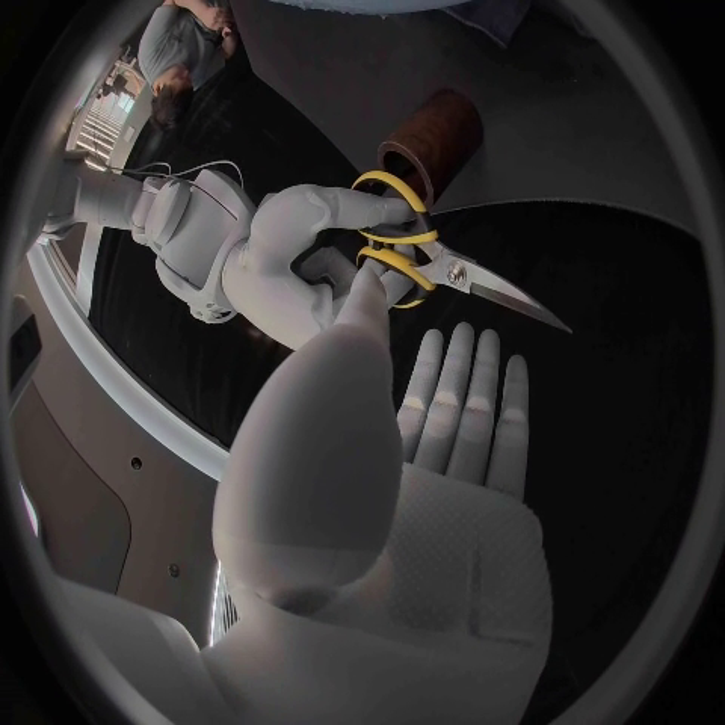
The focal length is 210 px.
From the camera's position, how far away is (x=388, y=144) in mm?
153

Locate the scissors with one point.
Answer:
(410, 262)

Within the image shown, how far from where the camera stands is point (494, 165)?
0.543 ft

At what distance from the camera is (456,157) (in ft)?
0.51

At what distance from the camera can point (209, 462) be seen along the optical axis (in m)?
1.03
